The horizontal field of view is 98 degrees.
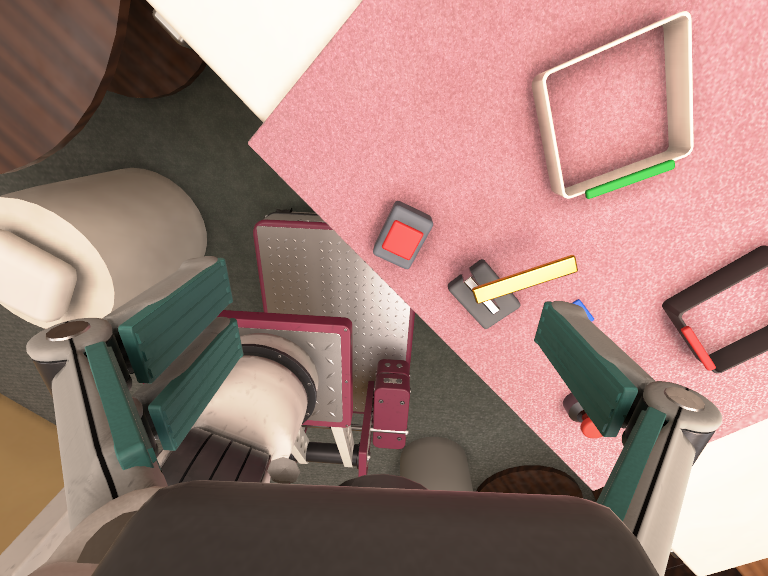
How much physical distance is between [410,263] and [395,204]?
8.6 cm

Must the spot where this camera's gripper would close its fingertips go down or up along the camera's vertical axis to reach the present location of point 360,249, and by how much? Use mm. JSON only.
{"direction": "up", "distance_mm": 70}

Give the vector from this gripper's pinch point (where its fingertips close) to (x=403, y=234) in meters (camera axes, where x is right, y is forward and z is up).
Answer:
(0.025, 0.320, 0.083)

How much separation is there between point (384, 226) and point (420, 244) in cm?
5.6

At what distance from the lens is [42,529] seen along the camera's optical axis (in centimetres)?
37.1

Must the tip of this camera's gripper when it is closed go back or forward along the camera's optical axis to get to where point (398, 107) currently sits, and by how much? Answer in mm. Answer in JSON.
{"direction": "forward", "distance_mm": 291}

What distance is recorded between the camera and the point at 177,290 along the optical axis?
0.098 m

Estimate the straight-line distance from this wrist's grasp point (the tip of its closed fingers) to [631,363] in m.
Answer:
0.080

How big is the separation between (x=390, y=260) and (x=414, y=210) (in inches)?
3.05

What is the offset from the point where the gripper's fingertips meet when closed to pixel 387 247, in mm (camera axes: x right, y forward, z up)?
(4, 329, 67)

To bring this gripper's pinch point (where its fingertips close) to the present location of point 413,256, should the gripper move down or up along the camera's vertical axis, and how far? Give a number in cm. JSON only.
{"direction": "up", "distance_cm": 5.6}

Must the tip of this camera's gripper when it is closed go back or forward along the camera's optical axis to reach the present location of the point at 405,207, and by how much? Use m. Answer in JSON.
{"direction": "forward", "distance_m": 0.320}

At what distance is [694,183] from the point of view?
444 mm

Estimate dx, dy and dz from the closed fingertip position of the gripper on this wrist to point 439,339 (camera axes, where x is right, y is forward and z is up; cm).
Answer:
(24.5, 134.4, -21.7)

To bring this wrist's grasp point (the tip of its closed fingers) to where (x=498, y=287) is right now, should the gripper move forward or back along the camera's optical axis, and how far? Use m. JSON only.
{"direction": "forward", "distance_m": 0.298}

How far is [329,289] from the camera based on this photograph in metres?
1.125

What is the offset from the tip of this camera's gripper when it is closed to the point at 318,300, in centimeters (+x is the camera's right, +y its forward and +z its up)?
(-22.6, 101.4, -3.2)

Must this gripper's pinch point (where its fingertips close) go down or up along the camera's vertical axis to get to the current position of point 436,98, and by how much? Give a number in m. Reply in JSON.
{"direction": "up", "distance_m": 0.248}

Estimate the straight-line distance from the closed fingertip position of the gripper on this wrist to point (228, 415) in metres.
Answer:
0.355

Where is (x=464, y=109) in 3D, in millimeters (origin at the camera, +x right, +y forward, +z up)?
(101, 420, 225)
